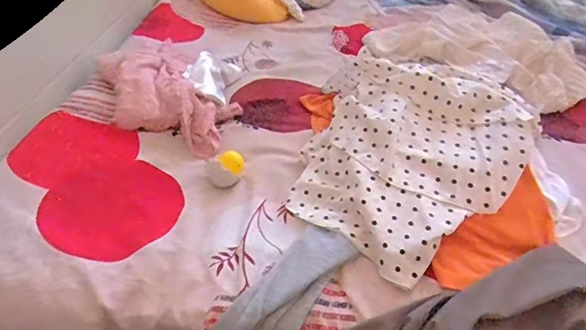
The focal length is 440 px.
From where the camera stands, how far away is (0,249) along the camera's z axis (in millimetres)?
646

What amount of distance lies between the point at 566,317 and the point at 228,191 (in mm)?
532

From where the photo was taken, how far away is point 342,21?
1.35 metres

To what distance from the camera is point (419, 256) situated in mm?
626

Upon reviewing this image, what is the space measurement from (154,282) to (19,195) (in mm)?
289

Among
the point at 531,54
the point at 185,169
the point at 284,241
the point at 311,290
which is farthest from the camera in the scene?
the point at 531,54

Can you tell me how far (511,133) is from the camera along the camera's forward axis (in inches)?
28.65

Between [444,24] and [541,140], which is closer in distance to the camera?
[541,140]

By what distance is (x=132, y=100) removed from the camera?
0.87 m

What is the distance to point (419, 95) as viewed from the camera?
80.2cm

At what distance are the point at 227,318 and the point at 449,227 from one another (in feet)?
1.14

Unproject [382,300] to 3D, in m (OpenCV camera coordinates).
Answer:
(0.125, 0.190, 0.616)

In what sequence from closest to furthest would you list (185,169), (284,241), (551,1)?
1. (284,241)
2. (185,169)
3. (551,1)

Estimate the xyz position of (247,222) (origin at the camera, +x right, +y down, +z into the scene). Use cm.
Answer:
(-7.6, 9.5, 73.0)

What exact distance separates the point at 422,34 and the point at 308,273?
2.370 feet

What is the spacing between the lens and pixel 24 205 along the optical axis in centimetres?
71.0

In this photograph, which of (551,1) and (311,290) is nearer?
(311,290)

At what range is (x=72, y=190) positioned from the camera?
2.482 ft

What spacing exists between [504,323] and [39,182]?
74.9 centimetres

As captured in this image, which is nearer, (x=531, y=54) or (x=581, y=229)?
(x=581, y=229)

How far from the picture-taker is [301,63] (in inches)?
46.71

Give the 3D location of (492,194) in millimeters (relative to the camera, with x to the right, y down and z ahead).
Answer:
(309, 46, 679)

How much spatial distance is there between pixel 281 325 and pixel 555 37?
1.00 meters
